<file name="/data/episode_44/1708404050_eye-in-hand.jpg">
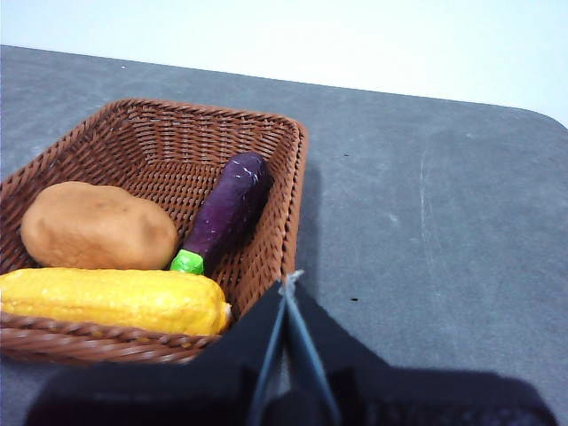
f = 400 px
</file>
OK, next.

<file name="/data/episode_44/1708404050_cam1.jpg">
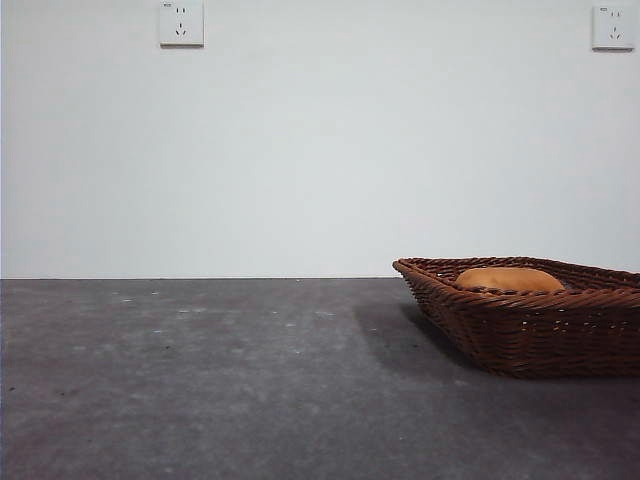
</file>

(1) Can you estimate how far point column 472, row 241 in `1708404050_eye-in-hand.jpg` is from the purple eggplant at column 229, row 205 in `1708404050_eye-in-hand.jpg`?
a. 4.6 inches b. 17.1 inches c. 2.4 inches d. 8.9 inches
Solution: d
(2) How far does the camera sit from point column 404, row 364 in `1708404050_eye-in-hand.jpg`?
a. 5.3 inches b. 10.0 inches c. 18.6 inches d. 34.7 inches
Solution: b
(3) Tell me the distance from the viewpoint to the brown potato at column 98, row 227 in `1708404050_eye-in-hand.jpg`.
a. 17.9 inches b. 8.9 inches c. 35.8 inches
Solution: b
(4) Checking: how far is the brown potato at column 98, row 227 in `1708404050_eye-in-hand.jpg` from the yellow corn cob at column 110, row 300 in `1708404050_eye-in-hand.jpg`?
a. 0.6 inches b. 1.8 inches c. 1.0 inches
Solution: b
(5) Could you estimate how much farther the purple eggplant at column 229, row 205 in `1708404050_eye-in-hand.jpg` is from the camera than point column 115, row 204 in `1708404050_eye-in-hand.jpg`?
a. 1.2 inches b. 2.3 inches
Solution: b
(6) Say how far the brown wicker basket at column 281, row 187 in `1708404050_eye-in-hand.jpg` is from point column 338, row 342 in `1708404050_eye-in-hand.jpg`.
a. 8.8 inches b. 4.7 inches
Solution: a
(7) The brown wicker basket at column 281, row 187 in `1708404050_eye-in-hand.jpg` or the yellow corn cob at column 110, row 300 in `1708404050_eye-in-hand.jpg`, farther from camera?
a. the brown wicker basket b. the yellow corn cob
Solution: a
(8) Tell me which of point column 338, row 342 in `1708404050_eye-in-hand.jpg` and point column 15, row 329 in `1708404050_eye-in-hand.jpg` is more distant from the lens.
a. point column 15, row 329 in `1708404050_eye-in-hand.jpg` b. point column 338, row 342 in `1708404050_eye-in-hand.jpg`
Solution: a
